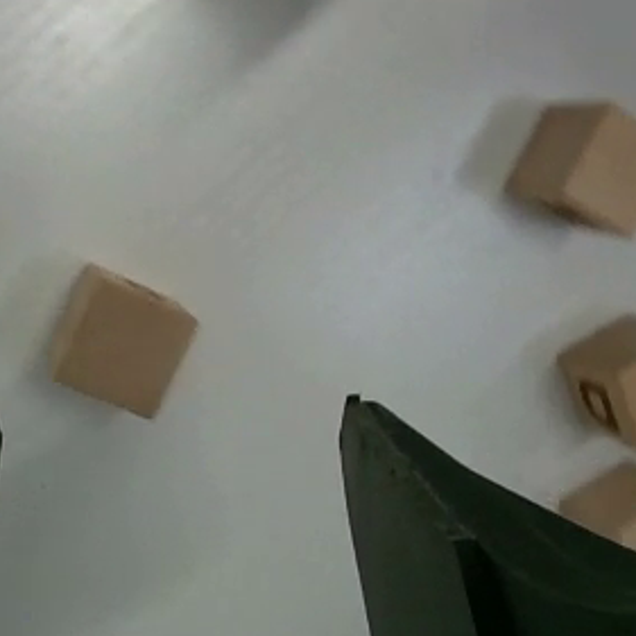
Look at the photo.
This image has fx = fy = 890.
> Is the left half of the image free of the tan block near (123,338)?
No.
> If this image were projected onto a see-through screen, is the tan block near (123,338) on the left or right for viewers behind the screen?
Right.
